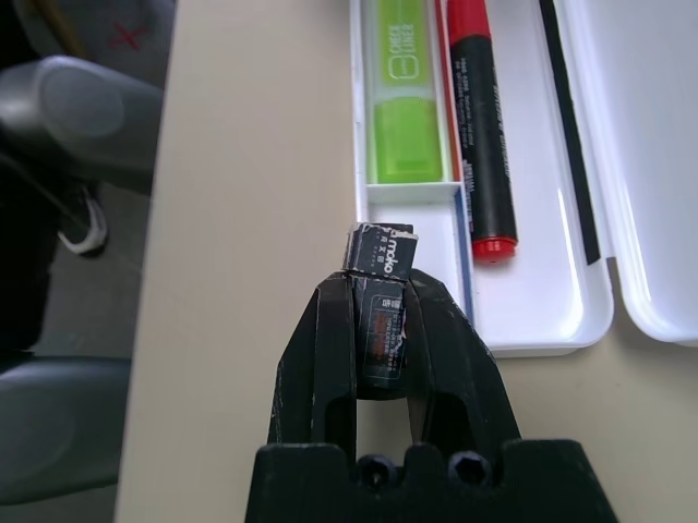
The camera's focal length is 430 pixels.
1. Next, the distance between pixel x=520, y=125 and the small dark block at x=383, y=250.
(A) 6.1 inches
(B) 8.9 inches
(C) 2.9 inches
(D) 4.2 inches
D
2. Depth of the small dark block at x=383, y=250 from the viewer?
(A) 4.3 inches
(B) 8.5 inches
A
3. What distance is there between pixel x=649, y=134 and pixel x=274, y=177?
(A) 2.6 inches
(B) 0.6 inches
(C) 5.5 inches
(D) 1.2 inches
C
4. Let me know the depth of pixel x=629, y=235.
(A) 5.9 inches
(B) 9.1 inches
A
